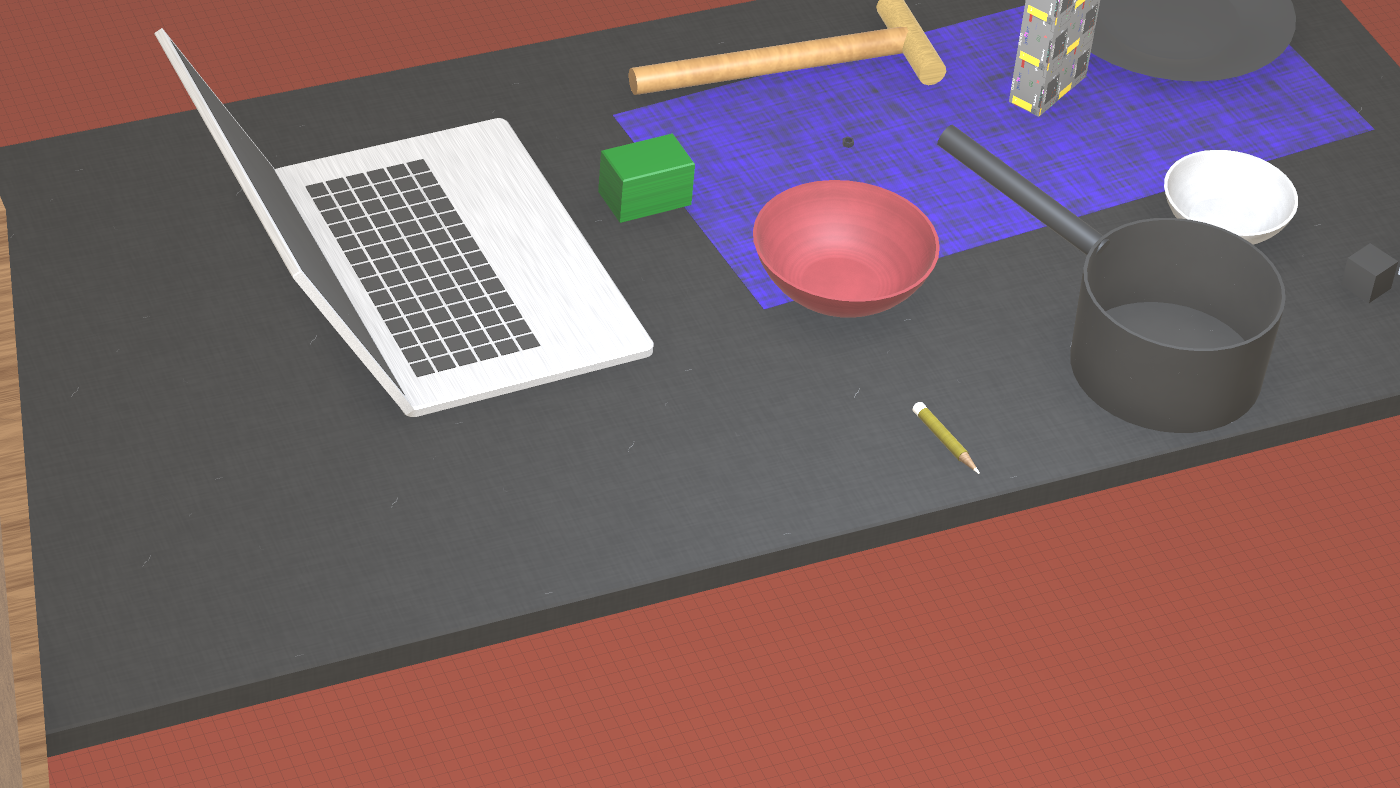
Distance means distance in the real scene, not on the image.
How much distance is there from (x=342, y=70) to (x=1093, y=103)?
127.5cm

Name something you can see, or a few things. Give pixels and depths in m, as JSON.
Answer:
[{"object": "pot", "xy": [1157, 309], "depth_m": 3.095}, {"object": "cube", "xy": [1369, 273], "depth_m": 3.111}]

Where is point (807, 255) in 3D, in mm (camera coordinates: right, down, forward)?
(94, -121, 3110)

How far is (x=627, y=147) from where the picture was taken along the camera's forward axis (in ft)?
10.278

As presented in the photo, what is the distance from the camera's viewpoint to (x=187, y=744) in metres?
3.495

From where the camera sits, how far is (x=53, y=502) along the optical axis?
282.9cm

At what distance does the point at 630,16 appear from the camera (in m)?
4.421

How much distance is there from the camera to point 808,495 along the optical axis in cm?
289.8

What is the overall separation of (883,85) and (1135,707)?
2.414 ft

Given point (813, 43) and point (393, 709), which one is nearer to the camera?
point (813, 43)

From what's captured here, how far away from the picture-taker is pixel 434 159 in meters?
3.160

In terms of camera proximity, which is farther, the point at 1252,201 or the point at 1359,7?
the point at 1359,7

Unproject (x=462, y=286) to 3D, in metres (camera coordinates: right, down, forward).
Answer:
(-0.202, -0.092, 3.036)

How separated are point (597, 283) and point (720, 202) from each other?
17.0 centimetres

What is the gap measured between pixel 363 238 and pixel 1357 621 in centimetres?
124.2

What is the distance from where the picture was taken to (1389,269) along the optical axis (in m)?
3.119

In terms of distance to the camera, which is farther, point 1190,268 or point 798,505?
point 1190,268

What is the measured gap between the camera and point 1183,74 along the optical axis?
10.918 ft
